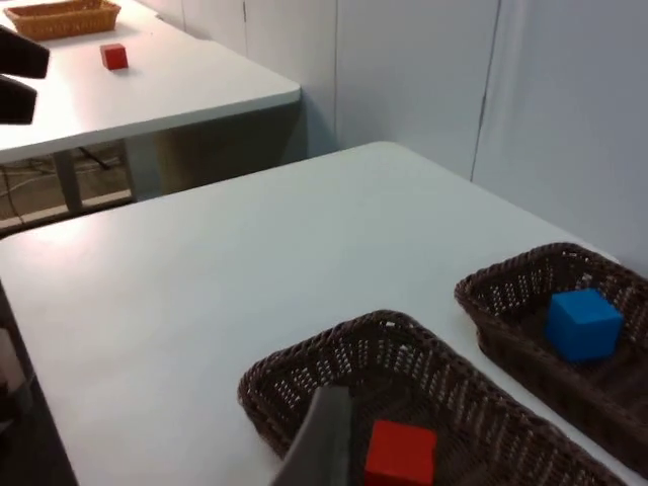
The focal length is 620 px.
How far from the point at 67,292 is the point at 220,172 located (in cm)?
103.1

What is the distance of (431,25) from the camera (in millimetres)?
956

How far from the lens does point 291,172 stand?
40.09 inches

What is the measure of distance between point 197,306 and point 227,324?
1.96 inches

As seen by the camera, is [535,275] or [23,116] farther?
[535,275]

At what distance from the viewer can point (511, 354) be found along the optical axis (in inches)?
23.60

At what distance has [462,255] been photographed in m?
0.817

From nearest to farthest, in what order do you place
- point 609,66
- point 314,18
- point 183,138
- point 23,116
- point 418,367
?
point 23,116 → point 418,367 → point 609,66 → point 314,18 → point 183,138

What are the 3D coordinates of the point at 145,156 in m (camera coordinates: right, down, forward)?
(-0.369, -0.217, 1.290)

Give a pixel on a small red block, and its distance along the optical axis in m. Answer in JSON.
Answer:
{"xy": [114, 57], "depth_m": 1.367}

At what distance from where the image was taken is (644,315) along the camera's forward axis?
64.5 centimetres

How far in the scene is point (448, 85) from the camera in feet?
3.182

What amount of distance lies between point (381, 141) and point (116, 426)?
76.6 cm

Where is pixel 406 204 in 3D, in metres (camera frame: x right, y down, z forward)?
(0.127, -0.086, 0.934)

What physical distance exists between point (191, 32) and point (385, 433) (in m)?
1.532

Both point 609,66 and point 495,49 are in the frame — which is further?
point 495,49

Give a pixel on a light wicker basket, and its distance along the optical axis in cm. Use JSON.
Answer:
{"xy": [64, 16], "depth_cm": 156.1}

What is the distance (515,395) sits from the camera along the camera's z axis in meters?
0.607

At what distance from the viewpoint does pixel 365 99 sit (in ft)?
3.804
